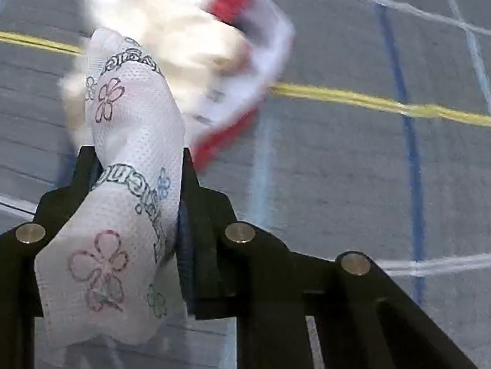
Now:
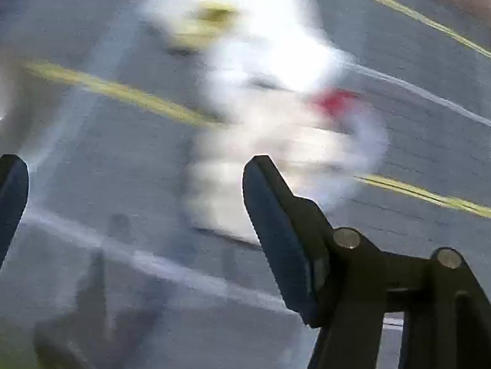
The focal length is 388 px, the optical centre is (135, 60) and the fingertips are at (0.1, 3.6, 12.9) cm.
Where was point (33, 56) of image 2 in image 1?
out of view
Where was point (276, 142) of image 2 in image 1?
[142, 47]
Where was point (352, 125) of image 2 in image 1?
[251, 24]
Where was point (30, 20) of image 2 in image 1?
out of view
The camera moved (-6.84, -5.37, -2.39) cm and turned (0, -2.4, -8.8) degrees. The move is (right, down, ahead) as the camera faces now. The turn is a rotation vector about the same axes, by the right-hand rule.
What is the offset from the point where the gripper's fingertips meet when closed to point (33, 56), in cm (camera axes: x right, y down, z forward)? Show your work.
Match in image 1: out of view, so can't triangulate
Depth ≈ 31.2 cm
Right of the camera ≈ -8.5 cm
Down from the camera ≈ -0.3 cm
Offset = (right, down, depth) − fingertips = (-8.5, -0.3, 31.2) − (0.1, 3.6, 12.9) = (-8.6, -3.9, 18.3) cm
Between the fingers? no
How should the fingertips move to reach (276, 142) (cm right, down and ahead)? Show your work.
Match in image 1: (142, 47)
Lens distortion: large, but it mostly cancels out here
With the camera's turn undone = (142, 47) rotated by (0, 2.4, 8.8) degrees = (160, 49)
Disparity in x = 160 − 276 = -116 px
Pixels from centre = 160 − 135 = 25 px
Depth = (focal length × move right − pixels from centre × move ahead) / disparity = (388 × (-6.84) − 25 × (-2.39)) / (-116) = (-2653.92 − (-59.75)) / (-116) = -2594.17 / (-116) = 22.4 cm
Right of the camera ≈ 8.6 cm
Down from the camera ≈ 5.0 cm
Offset = (right, down, depth) − fingertips = (8.6, 5.0, 22.4) − (0.1, 3.6, 12.9) = (8.5, 1.4, 9.5) cm
Between the fingers? no
